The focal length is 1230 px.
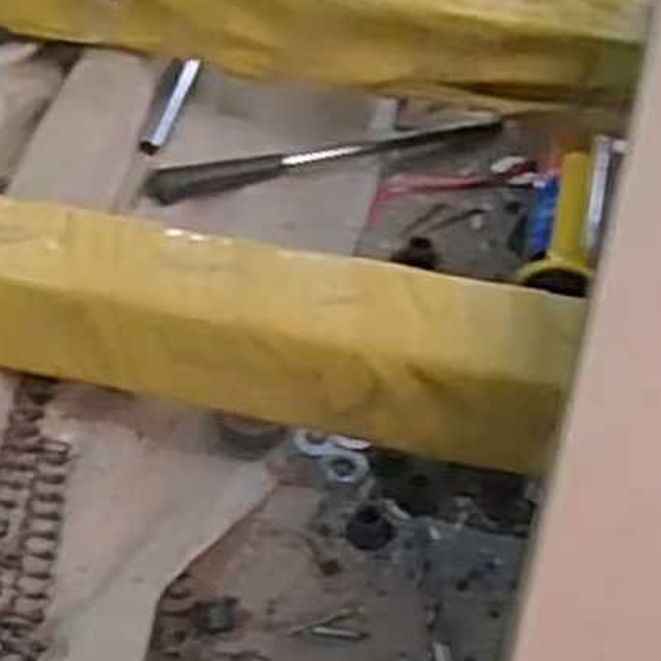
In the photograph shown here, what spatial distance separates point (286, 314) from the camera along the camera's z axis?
692mm

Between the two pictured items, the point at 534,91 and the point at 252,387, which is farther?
the point at 534,91

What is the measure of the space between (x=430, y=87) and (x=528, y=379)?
0.30 metres

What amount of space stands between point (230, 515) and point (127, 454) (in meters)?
0.08

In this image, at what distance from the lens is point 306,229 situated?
92.8 cm

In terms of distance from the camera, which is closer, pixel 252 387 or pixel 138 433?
pixel 252 387

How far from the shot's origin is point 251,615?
73.0cm

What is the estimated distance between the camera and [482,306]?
70.3cm

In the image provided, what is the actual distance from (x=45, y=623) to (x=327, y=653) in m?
0.17

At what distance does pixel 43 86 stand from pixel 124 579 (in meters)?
0.43

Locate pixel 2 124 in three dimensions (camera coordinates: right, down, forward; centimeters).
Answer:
(-24.2, -15.2, 91.1)

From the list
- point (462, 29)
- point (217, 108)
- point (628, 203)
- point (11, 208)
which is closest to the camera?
point (628, 203)

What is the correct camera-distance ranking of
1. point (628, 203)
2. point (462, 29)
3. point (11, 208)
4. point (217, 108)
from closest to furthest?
point (628, 203) < point (11, 208) < point (462, 29) < point (217, 108)

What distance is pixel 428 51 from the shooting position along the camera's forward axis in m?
0.89

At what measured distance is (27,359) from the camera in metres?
0.73

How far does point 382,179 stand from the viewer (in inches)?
38.74

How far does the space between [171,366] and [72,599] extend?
15.0 cm

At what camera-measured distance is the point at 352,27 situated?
88.9 cm

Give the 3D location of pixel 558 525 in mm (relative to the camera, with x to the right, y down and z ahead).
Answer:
(95, 82, 526)

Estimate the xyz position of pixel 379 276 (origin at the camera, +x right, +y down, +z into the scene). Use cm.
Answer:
(2.6, -2.9, 70.8)

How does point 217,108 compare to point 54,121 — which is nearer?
point 54,121

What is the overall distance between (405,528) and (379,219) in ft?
0.91

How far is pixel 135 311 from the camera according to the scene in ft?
2.30
